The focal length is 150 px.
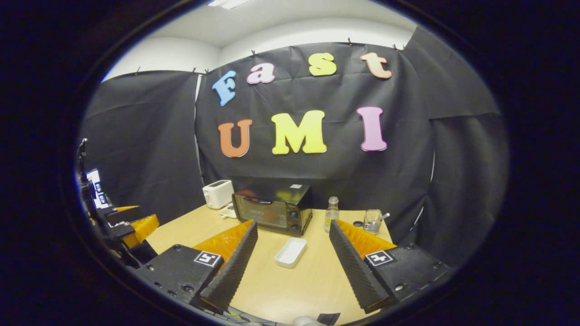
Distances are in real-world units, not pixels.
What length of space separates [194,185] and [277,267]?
1011 mm

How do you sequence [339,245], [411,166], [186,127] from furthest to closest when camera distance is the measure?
1. [186,127]
2. [411,166]
3. [339,245]

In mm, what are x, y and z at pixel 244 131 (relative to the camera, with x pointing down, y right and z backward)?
(-294, -340, -996)

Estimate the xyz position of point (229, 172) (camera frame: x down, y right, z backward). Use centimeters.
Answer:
(5.1, -48.5, -109.4)

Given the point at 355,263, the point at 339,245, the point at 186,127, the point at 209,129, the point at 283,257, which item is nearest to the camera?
the point at 355,263

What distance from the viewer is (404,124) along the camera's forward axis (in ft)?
2.137

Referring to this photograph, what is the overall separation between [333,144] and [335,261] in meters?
0.702

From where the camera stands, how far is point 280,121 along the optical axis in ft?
3.048

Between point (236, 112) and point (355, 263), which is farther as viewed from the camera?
point (236, 112)

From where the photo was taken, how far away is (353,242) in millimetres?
94

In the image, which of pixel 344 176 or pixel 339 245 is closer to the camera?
pixel 339 245

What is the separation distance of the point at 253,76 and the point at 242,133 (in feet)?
1.738

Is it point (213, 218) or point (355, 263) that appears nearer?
point (355, 263)

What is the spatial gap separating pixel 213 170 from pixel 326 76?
1232 millimetres

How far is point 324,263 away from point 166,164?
113.1 centimetres

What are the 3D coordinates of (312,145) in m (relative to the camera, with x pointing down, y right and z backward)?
(-0.154, 0.138, -0.886)

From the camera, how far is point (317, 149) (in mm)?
879

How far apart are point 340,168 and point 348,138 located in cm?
20.8

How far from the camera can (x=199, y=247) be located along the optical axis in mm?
77

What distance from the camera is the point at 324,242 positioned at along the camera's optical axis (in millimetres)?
517

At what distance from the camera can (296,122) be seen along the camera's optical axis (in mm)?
901

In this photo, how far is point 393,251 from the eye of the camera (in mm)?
62

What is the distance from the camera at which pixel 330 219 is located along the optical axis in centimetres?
56.8
